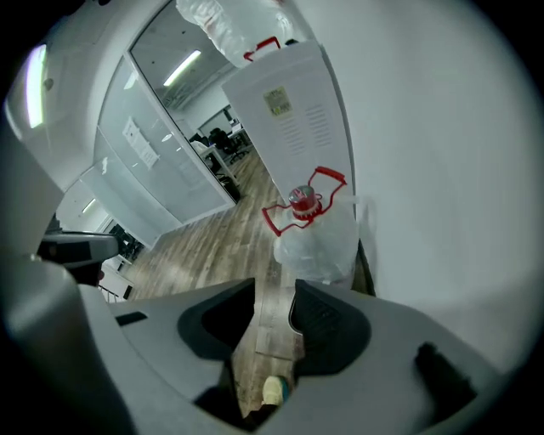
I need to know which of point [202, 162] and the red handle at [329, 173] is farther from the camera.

Point [202, 162]

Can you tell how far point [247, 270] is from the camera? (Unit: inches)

33.0 inches

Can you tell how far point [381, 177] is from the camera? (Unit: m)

0.228 metres

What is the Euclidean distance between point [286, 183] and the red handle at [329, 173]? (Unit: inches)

7.4 inches

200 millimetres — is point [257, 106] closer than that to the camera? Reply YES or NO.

NO

